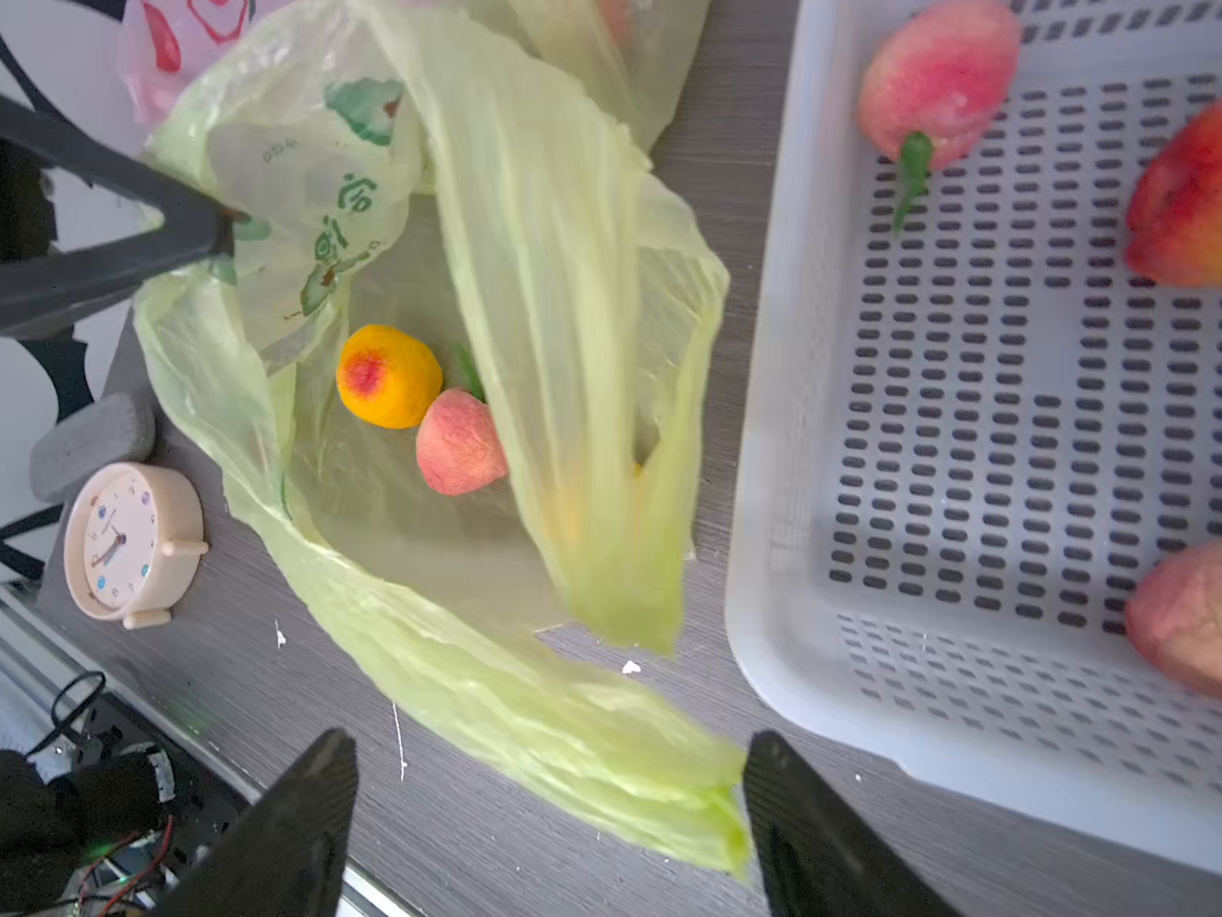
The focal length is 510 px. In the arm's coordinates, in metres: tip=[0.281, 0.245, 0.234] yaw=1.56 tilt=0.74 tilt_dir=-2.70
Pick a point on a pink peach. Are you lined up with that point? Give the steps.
Pink peach: pixel (463, 441)
Where the gripper would land if lowered vertically: (708, 631)
Error right in the image: about -0.120 m
Error up in the image: about 0.097 m
Image right, in the arm's axes = (cos(yaw), sin(yaw)) = (cos(1.56), sin(1.56)) = (0.011, 1.000)
Image up, in the arm's axes = (-sin(yaw), cos(yaw)) = (-1.000, 0.011)
Move = error right * image right + error up * image up = -0.120 * (0.011, 1.000) + 0.097 * (-1.000, 0.011) = (-0.098, -0.119) m
Target = tip + move = (0.281, 0.245) + (-0.098, -0.119) = (0.183, 0.126) m
Length of the move = sqrt((-0.098)^2 + (-0.119)^2) = 0.154 m
Lined up (within 0.02 m)? 0.154 >= 0.02, so no
